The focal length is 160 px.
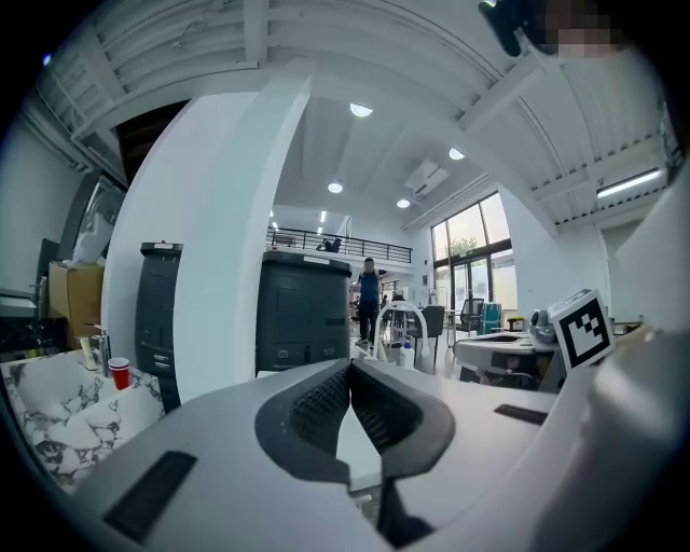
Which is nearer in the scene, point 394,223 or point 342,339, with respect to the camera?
point 342,339

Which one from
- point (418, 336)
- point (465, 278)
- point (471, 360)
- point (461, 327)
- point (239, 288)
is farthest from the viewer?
point (465, 278)

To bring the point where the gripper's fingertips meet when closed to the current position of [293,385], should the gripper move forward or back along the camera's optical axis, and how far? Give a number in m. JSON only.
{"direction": "back", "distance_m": 0.042}

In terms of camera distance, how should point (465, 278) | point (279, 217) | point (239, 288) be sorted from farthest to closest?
point (279, 217) → point (465, 278) → point (239, 288)

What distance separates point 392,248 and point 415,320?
17.109 feet

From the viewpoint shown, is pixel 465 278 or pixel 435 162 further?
pixel 465 278

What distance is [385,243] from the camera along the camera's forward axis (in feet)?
21.80

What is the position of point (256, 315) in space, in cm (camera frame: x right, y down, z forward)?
(-38.6, 15.7, 62.7)

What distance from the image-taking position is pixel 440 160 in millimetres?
3972

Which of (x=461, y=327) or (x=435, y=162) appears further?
(x=435, y=162)

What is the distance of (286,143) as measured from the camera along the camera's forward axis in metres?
0.68

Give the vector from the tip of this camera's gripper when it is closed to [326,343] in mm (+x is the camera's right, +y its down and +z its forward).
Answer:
(-118, 282, 691)

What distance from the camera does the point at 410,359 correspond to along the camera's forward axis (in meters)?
0.62

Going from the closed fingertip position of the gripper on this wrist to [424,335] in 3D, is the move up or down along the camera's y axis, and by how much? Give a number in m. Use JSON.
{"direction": "down", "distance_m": 0.140}

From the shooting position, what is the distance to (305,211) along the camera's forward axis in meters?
6.06

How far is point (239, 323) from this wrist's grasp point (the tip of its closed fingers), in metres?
0.47

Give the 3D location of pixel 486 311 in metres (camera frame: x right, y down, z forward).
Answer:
(3.174, 0.748, 3.018)

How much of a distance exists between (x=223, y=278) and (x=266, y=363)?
1.554 ft

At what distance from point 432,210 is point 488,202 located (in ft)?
6.65

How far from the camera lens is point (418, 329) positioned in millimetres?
1878

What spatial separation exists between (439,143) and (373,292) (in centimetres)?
462.9

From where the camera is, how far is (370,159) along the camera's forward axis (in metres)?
4.46

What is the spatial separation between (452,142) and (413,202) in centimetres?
275.6

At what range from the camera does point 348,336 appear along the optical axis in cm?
89.8

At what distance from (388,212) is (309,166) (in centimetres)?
369.3

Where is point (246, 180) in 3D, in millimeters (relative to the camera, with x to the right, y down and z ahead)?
(-342, -331, 450)

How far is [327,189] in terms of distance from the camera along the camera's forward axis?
5813 millimetres
